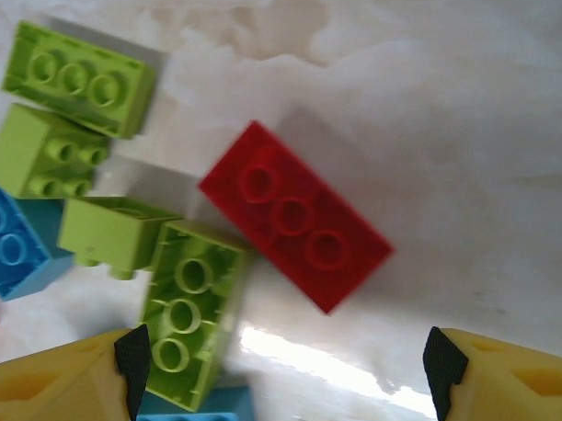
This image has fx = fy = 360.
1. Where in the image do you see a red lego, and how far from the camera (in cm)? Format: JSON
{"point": [296, 215], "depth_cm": 12.5}
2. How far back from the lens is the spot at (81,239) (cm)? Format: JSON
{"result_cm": 13.0}
